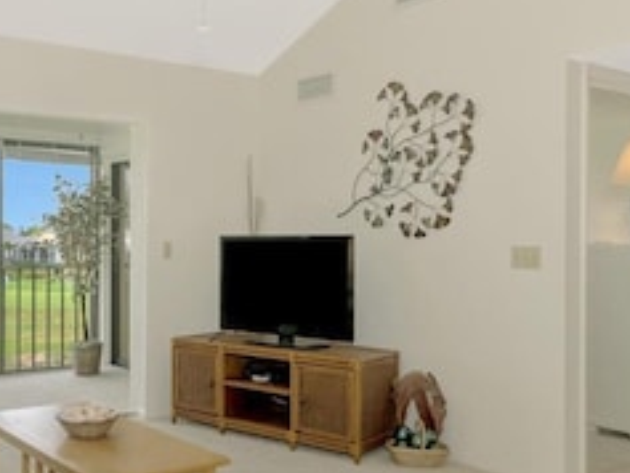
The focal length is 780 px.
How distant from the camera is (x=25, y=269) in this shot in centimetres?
717

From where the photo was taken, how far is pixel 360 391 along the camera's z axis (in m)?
4.46

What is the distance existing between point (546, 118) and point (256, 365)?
2.24 meters

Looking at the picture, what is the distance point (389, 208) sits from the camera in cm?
496

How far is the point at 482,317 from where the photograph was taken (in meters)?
4.49

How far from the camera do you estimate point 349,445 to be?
14.6 feet

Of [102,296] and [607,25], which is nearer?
[607,25]

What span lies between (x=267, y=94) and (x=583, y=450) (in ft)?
10.4

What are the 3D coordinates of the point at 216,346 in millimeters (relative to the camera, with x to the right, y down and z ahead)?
(-648, 708, 4915)

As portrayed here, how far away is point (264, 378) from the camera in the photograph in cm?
487

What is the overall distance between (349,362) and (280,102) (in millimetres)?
2151

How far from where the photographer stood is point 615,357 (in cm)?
514

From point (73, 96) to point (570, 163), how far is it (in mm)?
2966

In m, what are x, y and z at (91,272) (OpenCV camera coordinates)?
(-2.12, 0.34, 7.05)

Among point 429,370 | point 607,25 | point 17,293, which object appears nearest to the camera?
point 607,25

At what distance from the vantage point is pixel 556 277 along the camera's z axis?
4145mm

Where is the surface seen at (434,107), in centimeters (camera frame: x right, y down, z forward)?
(65, -74, 469)

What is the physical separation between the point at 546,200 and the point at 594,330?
1411 mm

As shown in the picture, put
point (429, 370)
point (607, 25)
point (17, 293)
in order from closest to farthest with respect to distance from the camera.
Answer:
point (607, 25)
point (429, 370)
point (17, 293)

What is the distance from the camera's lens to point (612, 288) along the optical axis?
16.8 feet

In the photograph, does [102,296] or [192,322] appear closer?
[192,322]

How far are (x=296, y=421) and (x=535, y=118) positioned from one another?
6.98 ft

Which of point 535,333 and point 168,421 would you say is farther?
point 168,421
